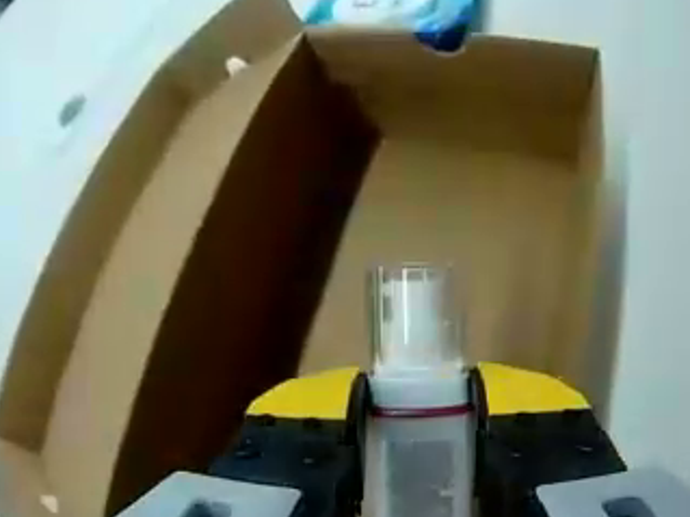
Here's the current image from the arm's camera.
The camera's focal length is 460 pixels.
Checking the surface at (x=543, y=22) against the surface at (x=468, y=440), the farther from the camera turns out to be the surface at (x=543, y=22).
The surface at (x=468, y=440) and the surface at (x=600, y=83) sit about 6.0 inches from each other.
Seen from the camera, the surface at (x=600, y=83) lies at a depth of 6.3 inches.
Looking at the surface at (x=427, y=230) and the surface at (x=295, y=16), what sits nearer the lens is the surface at (x=295, y=16).
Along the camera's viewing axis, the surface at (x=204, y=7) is 16.3 inches out.
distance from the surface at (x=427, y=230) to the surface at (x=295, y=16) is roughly 5.5 inches
